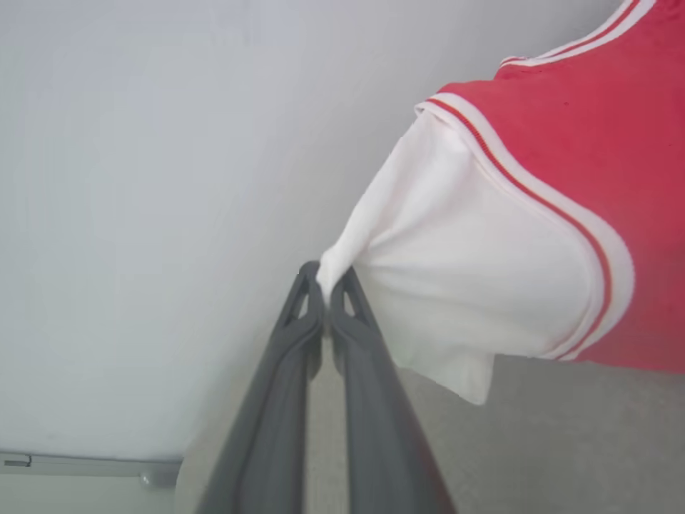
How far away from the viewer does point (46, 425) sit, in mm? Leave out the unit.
555
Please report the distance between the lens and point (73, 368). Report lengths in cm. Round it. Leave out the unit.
53
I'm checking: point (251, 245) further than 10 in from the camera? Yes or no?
Yes
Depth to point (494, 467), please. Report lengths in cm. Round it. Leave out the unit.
28
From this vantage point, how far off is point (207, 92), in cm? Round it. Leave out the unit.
38
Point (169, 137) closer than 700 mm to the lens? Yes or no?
Yes
